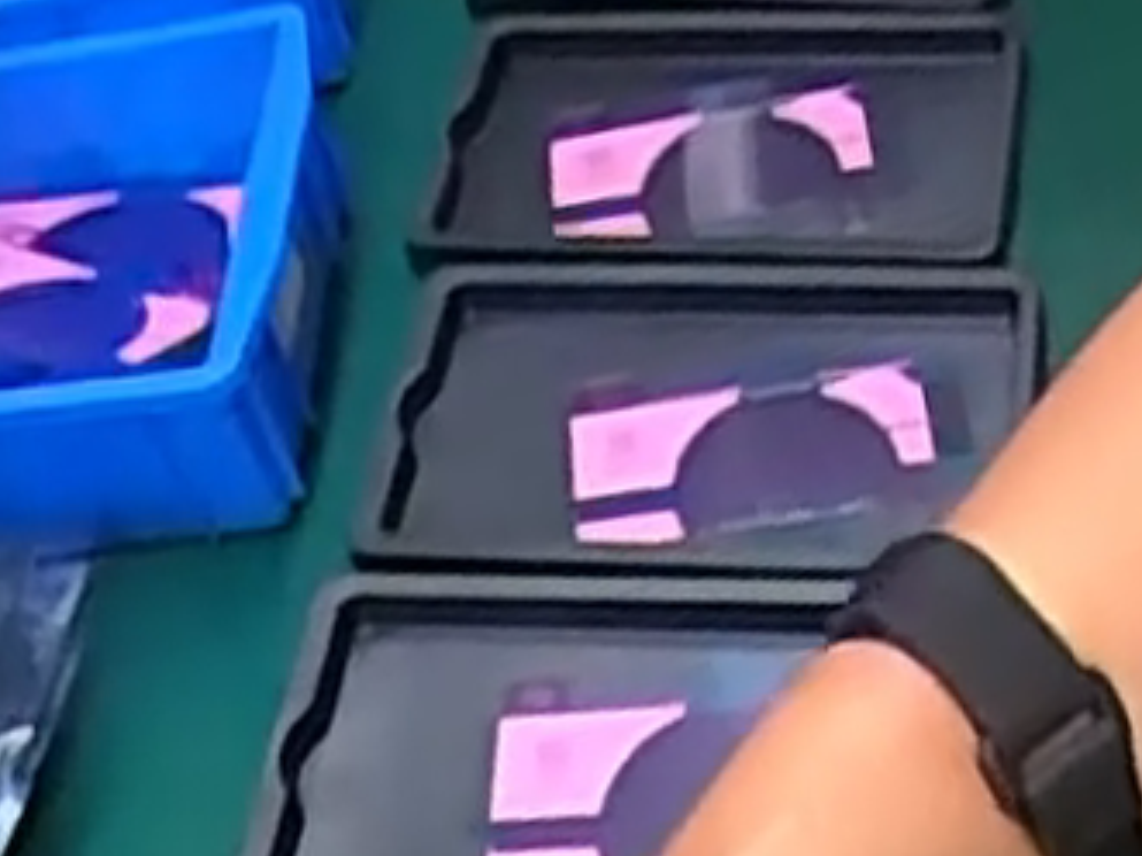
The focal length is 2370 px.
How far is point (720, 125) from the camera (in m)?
0.652
